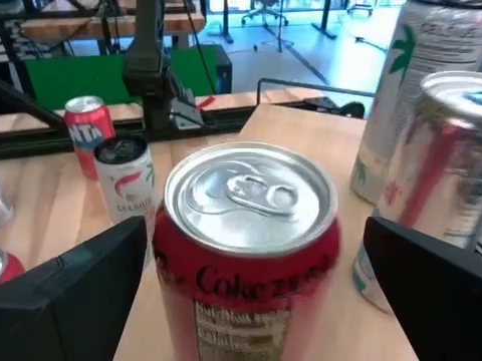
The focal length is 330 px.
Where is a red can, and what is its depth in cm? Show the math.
Location: (88, 120)
Endpoints: (74, 142), (113, 129)
Size in the image = sqrt((113 - 74)^2 + (142 - 129)^2) = 41 px
Actual size: about 6.0 cm
Depth = focal length * actual size / size in the image = 330 * 6.0 / 41 = 48.3 cm
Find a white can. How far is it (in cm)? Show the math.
Location: (122, 153)
Endpoints: (107, 206), (156, 195)
Size in the image = sqrt((156 - 107)^2 + (206 - 195)^2) = 50 px
Actual size: about 5.2 cm
Depth = focal length * actual size / size in the image = 330 * 5.2 / 50 = 34.3 cm
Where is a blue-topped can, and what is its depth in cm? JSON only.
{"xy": [477, 135], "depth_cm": 12.4}
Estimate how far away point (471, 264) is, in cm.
7.1
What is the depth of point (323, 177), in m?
0.107
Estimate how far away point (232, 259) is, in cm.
8.7
